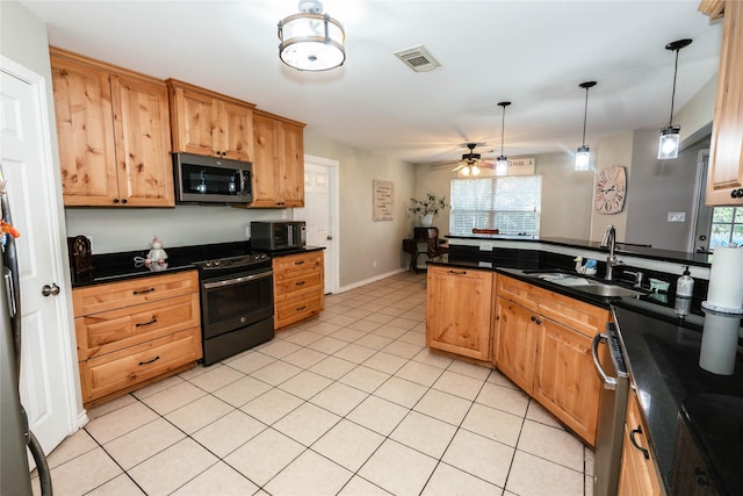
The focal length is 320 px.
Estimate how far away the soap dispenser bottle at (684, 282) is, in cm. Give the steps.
Endpoints: (687, 267), (683, 297)
True span: about 16.9 cm
Apparent span = sqrt((687 - 683)^2 + (297 - 267)^2) = 30 px
Distance = focal length * true span / apparent span = 320 * 16.9 / 30 = 180.3 cm
